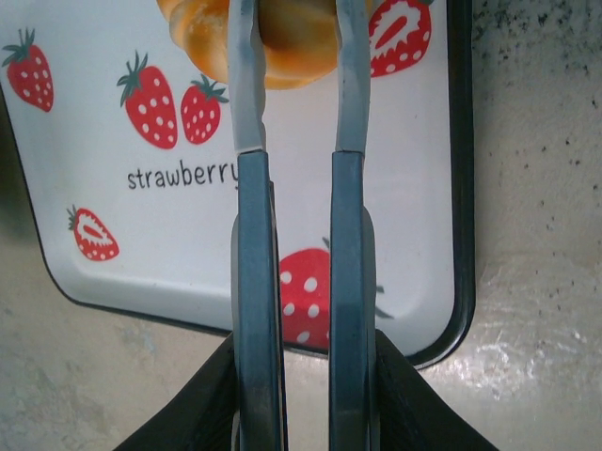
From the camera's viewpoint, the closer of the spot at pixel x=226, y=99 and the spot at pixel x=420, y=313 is the spot at pixel x=420, y=313.
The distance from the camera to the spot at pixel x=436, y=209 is 16.5 centimeters.
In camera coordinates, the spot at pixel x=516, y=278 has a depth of 16.2 centimeters.
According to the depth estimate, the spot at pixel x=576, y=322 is 15.4 centimeters from the camera.
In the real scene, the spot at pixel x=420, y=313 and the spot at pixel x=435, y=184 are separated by 6.5 centimeters, point to point.
